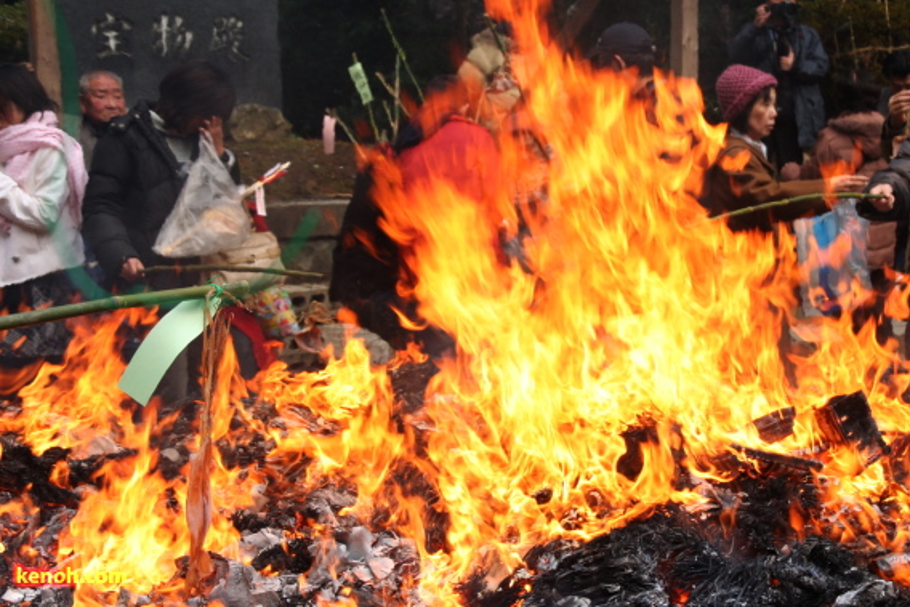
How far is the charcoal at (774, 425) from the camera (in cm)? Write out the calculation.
Edge pixels: (756, 428), (795, 411)
Real span ≈ 16.1 cm
Apparent span = sqrt((795 - 756)^2 + (428 - 411)^2) = 43 px
Focal length ≈ 1030 px
Distance = focal length * real span / apparent span = 1030 * 16.1 / 43 = 385.7 cm
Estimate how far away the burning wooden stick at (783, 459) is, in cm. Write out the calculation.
Edge pixels: (732, 447), (823, 465)
Real span ≈ 32.6 cm
Apparent span = sqrt((823 - 732)^2 + (465 - 447)^2) = 93 px
Distance = focal length * real span / apparent span = 1030 * 32.6 / 93 = 361.1 cm
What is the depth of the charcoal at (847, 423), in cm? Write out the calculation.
Edge pixels: (837, 395), (868, 464)
Real span ≈ 28.4 cm
Apparent span = sqrt((868 - 837)^2 + (464 - 395)^2) = 76 px
Distance = focal length * real span / apparent span = 1030 * 28.4 / 76 = 384.9 cm
